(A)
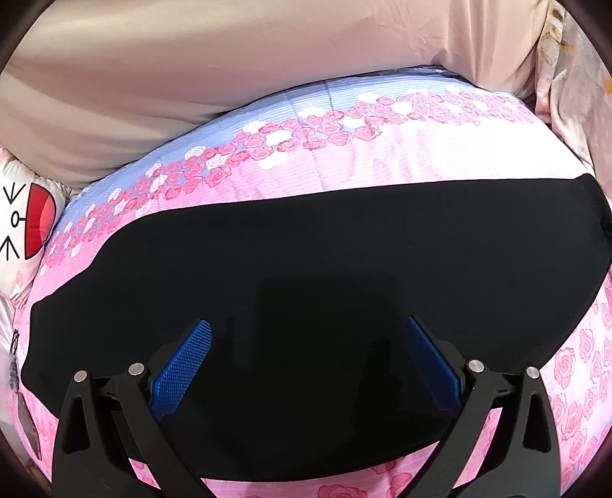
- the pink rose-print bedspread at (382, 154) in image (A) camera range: 22.9 cm
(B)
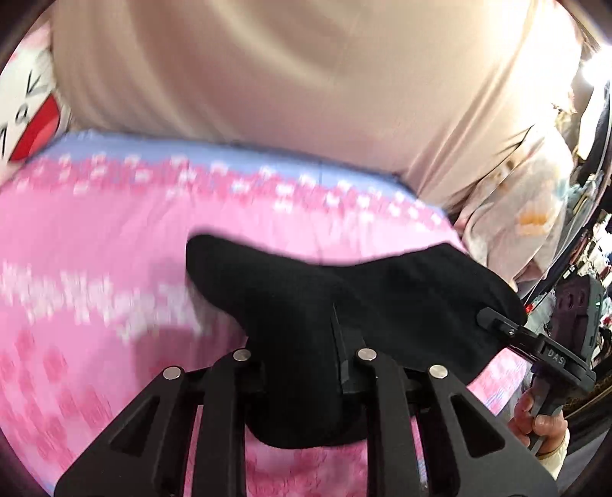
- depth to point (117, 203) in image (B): 27.0 cm
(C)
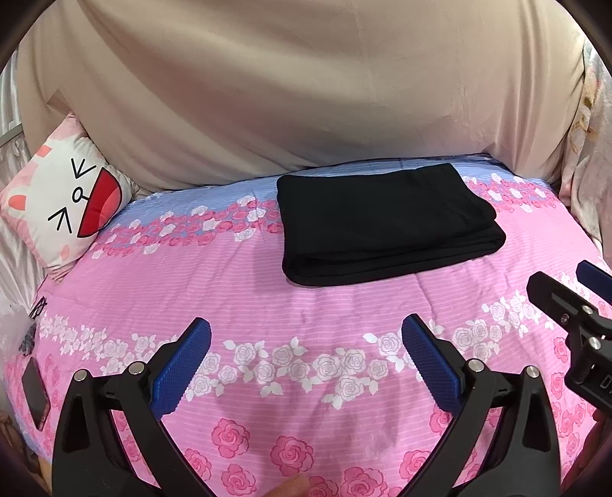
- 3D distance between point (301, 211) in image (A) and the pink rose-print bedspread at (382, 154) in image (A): 12.4 cm
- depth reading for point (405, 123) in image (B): 43.8 cm
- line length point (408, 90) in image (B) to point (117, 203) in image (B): 56.2 cm
